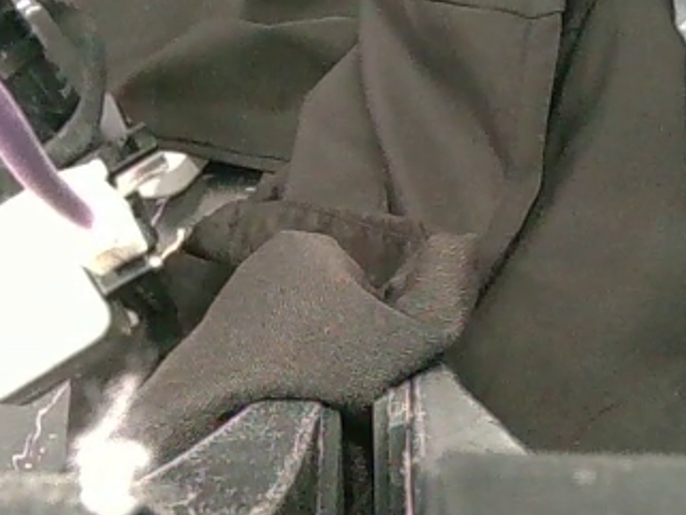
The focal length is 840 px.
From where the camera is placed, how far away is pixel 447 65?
329mm

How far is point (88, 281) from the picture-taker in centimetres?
23.0

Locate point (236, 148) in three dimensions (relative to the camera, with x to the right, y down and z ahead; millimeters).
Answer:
(-55, -57, 441)

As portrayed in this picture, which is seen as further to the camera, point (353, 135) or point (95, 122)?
point (353, 135)

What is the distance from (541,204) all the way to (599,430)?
8.6cm

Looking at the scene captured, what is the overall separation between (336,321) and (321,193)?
0.235 meters

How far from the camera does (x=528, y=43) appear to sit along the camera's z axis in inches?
12.42

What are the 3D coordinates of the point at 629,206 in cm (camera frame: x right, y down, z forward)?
(10.5, -1.9, 30.0)

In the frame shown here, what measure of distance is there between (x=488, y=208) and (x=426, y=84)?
0.060 metres

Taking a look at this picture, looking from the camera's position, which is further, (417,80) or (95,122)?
(417,80)

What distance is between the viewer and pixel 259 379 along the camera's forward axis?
0.115 meters

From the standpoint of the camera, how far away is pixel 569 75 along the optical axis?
1.061ft

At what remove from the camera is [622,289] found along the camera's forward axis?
0.299m

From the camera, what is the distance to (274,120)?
0.443 m

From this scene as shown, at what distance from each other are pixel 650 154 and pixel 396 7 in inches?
4.64

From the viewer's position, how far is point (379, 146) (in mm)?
341

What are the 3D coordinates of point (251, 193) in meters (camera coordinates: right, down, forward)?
(-0.048, -0.034, 0.451)

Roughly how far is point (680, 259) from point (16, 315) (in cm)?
21.8

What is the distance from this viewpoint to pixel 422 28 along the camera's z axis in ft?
1.092

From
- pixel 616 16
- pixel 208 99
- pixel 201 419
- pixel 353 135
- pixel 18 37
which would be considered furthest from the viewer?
pixel 208 99

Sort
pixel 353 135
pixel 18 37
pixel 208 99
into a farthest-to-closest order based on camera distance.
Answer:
pixel 208 99
pixel 353 135
pixel 18 37

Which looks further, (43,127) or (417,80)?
(417,80)

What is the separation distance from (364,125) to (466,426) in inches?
10.51
